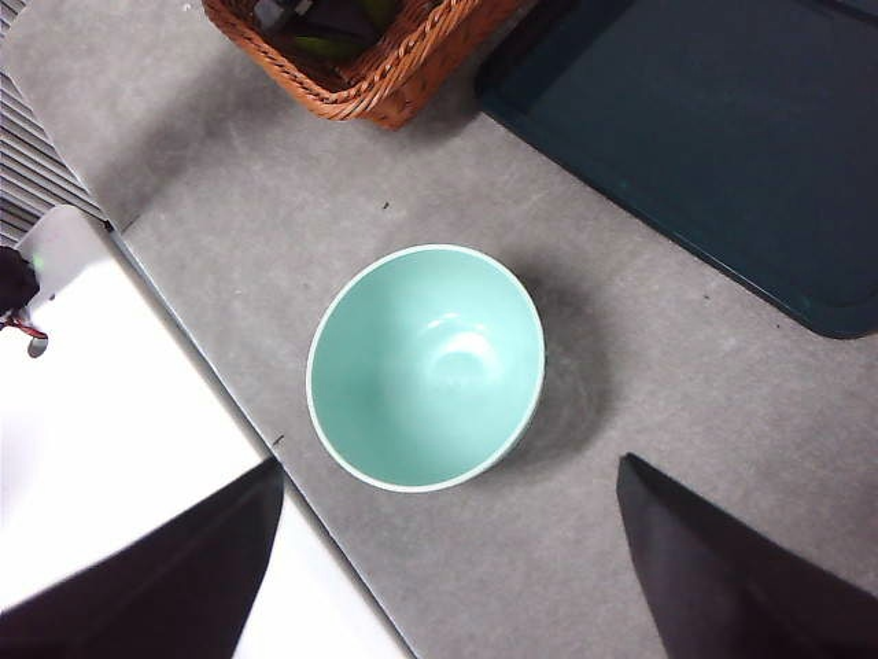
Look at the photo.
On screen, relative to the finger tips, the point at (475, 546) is lower.
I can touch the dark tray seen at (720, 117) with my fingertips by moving 14.7 cm to the right, 5.6 cm up and 25.3 cm forward.
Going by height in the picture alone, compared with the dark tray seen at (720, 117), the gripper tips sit lower.
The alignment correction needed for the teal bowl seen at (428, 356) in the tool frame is 1.3 cm to the left and 7.1 cm down.
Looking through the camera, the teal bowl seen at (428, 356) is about 35.3 cm away.
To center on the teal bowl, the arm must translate left.
